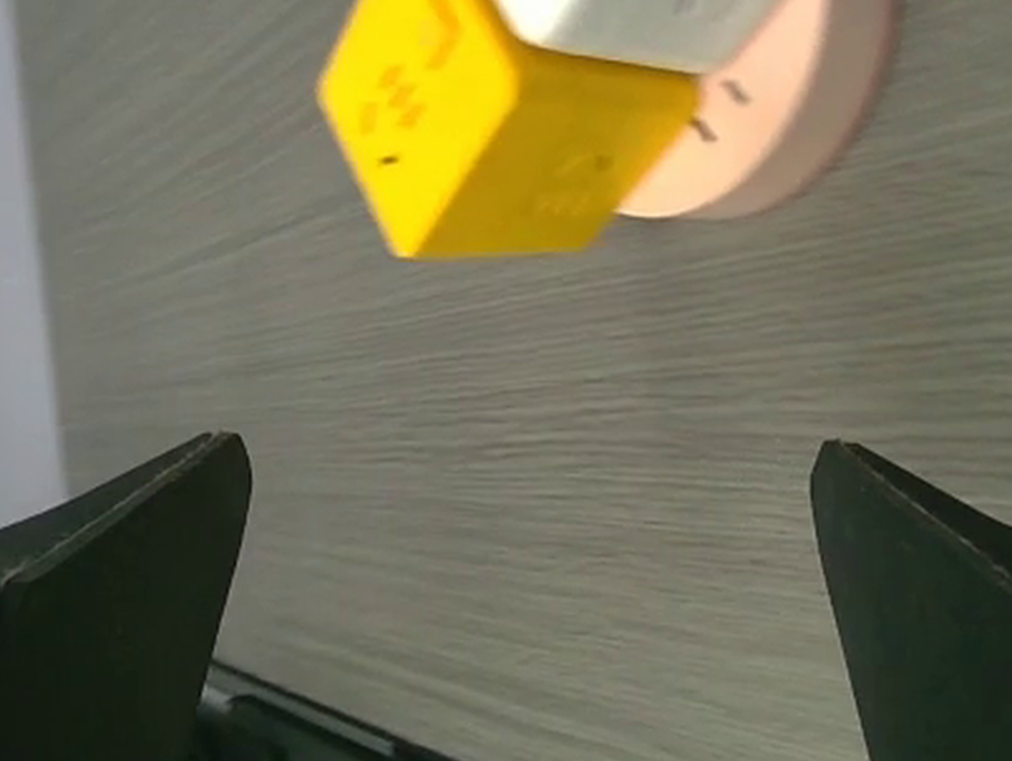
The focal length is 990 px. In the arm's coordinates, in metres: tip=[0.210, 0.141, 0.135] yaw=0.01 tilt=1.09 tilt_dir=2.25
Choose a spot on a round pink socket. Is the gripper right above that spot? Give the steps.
Round pink socket: at (781, 109)
Where the gripper would land: (932, 387)
Error right in the picture ≈ -0.021 m
Error up in the picture ≈ 0.062 m
Picture right, in the arm's axes = (cos(yaw), sin(yaw)) = (cos(0.01), sin(0.01)) = (1.000, 0.010)
Picture up, in the arm's axes = (-sin(yaw), cos(yaw)) = (-0.010, 1.000)
Move = error right * picture right + error up * picture up = -0.021 * (1.000, 0.010) + 0.062 * (-0.010, 1.000) = (-0.022, 0.062) m
Goal = tip + move = (0.210, 0.141) + (-0.022, 0.062) = (0.188, 0.203) m
Distance to move = sqrt((-0.022)^2 + 0.062^2) = 0.066 m
Lined up (within 0.02 m)? 0.066 >= 0.02, so no
